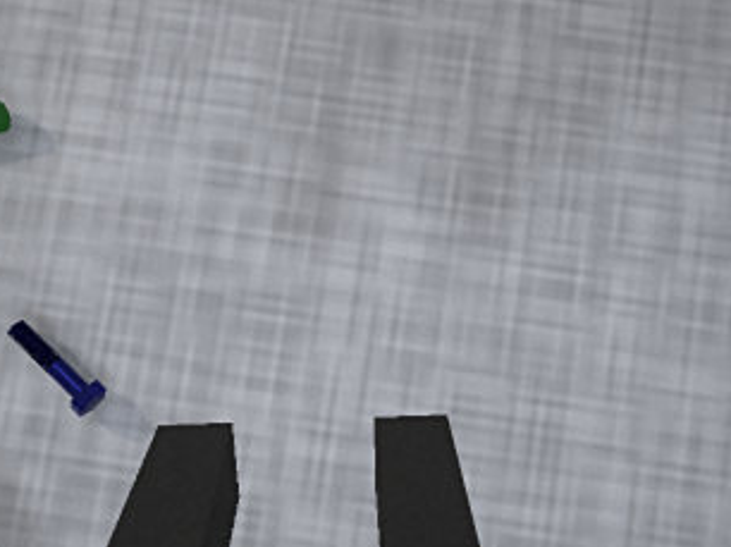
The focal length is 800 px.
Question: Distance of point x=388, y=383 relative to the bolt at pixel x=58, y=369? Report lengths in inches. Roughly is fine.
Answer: Roughly 4 in

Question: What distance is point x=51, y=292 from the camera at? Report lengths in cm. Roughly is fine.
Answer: Roughly 23 cm

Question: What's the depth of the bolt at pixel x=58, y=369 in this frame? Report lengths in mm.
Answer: Roughly 224 mm

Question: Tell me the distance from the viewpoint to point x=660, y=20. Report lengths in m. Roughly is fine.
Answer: Roughly 0.24 m

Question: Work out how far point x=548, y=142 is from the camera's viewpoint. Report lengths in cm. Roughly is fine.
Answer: Roughly 24 cm

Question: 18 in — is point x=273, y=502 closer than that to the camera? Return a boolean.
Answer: True

